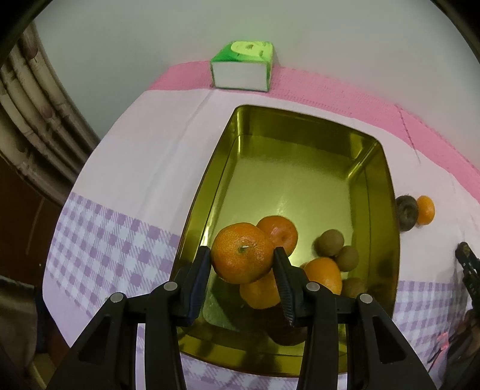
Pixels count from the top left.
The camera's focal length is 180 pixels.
Q: In the camera's view, should the gripper head left or right to get from the orange @ (x=242, y=251) to the dark brown fruit @ (x=347, y=257)?
A: right
Q: In the horizontal range covered by the dark brown fruit @ (x=347, y=257) and the orange @ (x=242, y=251), is the dark brown fruit @ (x=347, y=257) at the left or right end?
A: right
